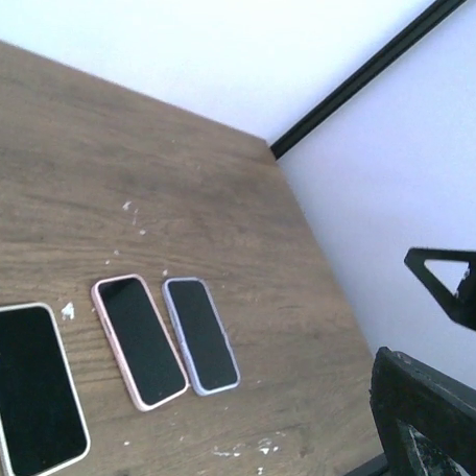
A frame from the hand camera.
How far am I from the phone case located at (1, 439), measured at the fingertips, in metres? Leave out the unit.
0.309
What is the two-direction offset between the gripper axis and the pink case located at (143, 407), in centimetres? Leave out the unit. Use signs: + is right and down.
(-3.7, 27.5)
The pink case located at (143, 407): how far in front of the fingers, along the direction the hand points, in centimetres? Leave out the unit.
23.4
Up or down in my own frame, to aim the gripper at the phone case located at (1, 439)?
down
